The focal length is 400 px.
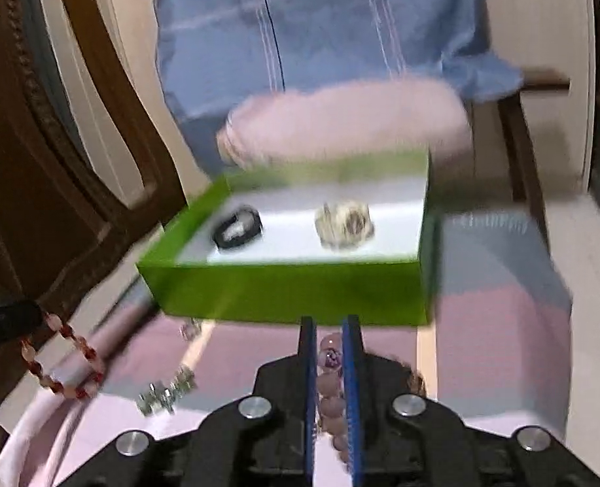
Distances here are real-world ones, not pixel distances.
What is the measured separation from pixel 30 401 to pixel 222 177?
368 mm

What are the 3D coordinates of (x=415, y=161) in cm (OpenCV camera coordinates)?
(13.1, -9.4, 44.1)

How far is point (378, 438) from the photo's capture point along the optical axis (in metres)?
0.073

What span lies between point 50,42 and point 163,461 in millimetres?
1482

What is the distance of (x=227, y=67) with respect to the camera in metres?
1.064

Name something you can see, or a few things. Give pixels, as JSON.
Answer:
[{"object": "pink bead bracelet", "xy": [332, 394]}]

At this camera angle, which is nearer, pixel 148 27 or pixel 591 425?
pixel 591 425

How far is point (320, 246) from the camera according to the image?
1.492ft

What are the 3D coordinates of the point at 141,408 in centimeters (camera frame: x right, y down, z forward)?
(-14.0, 14.5, 31.2)

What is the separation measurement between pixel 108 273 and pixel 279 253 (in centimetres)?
19.6

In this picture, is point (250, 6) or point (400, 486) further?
point (250, 6)

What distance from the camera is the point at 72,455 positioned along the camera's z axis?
10.84 inches

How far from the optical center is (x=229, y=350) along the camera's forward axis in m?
0.354

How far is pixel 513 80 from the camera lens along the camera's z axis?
2.576ft

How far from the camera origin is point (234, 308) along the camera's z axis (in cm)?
37.0

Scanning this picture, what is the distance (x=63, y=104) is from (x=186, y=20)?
52.9 cm

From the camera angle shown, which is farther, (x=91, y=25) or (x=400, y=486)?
(x=91, y=25)

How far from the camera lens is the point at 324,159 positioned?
19.06 inches
